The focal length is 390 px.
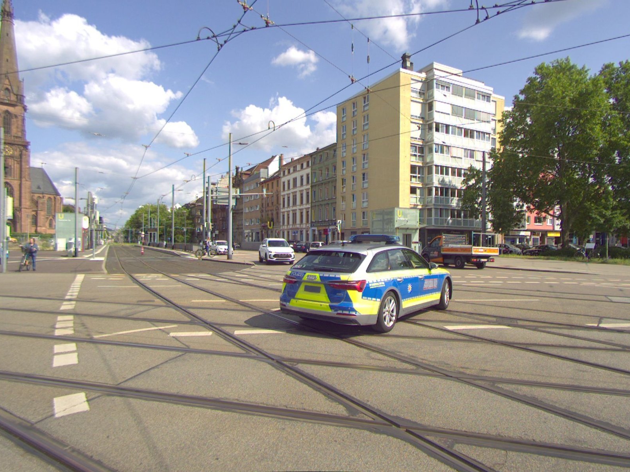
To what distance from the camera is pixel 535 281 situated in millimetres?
13987

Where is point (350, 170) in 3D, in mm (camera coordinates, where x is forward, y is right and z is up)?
(59284, 5420, 9653)

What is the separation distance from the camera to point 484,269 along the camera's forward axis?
64.2ft

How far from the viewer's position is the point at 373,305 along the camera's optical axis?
20.9ft

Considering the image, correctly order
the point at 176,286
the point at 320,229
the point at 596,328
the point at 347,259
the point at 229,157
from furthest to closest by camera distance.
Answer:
the point at 320,229, the point at 229,157, the point at 176,286, the point at 596,328, the point at 347,259

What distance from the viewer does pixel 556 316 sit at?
7.75 m

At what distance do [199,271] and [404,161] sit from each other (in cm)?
3853

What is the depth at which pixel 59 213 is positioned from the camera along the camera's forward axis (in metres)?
43.6

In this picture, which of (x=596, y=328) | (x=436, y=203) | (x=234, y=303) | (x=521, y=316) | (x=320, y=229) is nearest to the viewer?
(x=596, y=328)

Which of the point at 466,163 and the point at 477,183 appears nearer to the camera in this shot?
the point at 477,183

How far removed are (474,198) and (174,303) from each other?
136 feet

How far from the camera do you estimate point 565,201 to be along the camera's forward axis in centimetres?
4751

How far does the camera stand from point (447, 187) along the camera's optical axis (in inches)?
2050

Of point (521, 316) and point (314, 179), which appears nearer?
point (521, 316)

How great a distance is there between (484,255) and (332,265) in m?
19.3

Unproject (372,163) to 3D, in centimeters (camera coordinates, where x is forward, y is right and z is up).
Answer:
(5436, 807, 981)

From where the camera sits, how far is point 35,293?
33.8 feet

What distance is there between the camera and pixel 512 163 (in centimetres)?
4124

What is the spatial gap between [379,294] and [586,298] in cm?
703

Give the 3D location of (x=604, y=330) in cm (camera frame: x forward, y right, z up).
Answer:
(652, 488, -154)

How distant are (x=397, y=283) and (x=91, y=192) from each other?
30934mm

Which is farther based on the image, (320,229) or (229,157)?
(320,229)

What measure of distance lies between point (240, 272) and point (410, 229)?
803 inches
